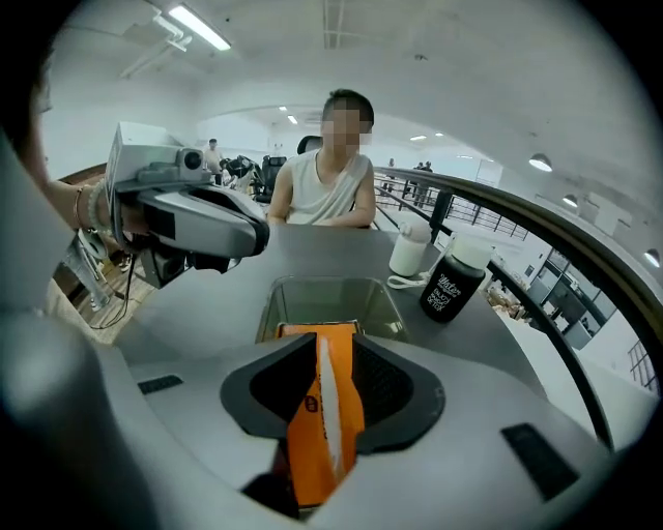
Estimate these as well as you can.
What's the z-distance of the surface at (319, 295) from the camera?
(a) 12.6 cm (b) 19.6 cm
b

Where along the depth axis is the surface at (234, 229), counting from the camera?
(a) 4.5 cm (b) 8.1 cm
b

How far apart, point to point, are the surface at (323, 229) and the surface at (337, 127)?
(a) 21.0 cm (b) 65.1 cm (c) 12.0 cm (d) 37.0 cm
d

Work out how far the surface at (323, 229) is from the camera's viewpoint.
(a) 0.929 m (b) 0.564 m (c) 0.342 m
b

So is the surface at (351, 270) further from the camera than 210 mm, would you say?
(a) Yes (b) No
a

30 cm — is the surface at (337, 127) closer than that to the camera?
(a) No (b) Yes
a

